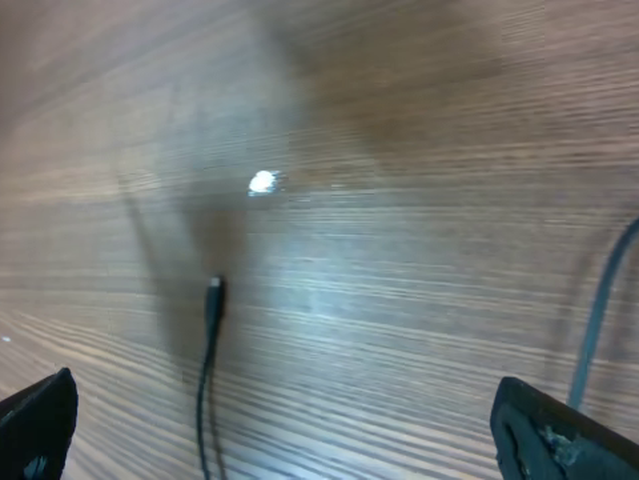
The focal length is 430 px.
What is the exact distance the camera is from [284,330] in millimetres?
266

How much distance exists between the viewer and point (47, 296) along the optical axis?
1.346ft

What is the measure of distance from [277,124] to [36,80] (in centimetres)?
40.9

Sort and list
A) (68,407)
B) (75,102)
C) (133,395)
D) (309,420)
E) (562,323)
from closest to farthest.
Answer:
(68,407), (562,323), (309,420), (133,395), (75,102)

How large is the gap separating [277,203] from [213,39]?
0.546 feet

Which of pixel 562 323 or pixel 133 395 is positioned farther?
pixel 133 395

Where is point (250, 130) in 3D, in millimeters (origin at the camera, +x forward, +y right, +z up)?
(309, -50, 79)

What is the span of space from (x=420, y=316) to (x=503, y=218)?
6.3 cm

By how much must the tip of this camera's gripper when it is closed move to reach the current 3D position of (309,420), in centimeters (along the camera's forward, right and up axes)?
(15.2, 0.2, -6.8)

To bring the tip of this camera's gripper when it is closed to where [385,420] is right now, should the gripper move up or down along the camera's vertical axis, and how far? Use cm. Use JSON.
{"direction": "down", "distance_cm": 5.8}

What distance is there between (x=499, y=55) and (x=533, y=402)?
199 mm

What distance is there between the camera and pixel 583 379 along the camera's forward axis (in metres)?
0.188

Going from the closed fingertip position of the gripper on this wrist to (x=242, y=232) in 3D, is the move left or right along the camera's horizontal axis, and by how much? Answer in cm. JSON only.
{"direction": "left", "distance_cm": 4.5}

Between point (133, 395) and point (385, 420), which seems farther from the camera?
point (133, 395)

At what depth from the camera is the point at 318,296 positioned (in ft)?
0.843

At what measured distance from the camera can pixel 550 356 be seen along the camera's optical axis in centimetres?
19.5

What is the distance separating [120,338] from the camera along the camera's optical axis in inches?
13.47

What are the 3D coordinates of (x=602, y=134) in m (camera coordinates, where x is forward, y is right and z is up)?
(0.201, 0.125, 0.047)

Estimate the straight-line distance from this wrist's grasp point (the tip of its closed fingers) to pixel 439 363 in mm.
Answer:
142

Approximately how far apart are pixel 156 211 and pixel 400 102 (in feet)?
0.693

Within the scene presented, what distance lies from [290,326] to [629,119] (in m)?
0.196

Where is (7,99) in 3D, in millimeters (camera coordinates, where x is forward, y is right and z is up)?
(548, -424, 191)

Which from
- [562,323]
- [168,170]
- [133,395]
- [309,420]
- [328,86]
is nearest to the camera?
[562,323]

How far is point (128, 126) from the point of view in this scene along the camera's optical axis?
390 millimetres

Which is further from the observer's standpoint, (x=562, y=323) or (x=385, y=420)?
(x=385, y=420)

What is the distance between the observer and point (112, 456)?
0.324 m

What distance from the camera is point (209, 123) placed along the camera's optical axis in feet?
1.091
